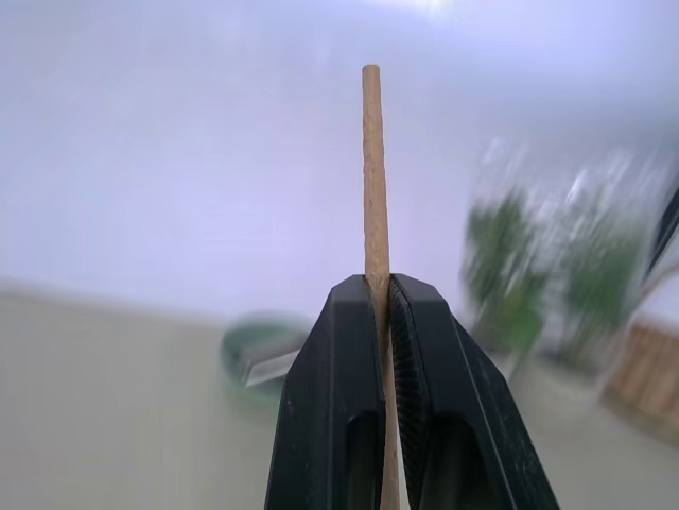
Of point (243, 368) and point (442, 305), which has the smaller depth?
In the depth comparison of point (243, 368) and point (442, 305), the closer one is point (442, 305).
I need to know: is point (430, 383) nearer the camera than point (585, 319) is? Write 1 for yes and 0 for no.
1
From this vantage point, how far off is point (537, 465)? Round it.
Point (537, 465) appears at a camera distance of 0.06 m.
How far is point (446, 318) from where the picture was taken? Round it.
The depth of point (446, 318) is 0.07 m.
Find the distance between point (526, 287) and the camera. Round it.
Point (526, 287) appears at a camera distance of 0.50 m.
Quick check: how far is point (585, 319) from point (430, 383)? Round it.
The distance of point (585, 319) from point (430, 383) is about 0.53 m.
